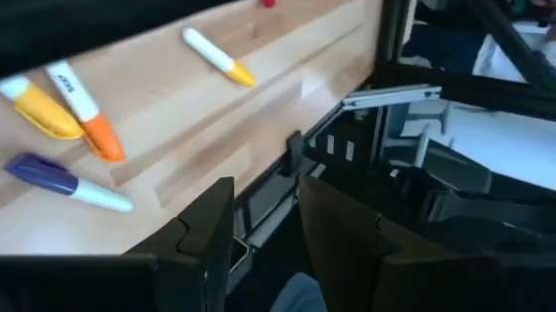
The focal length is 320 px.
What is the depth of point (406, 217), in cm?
62.5
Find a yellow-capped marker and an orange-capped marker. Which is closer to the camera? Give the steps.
Yellow-capped marker: at (37, 107), depth ≈ 15.6 cm
Orange-capped marker: at (101, 134), depth ≈ 18.7 cm
Depths: 15.6 < 18.7
Answer: yellow-capped marker
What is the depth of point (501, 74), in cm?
44.2
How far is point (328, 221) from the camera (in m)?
0.082
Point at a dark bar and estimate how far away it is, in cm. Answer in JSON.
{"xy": [530, 62], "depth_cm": 40.5}
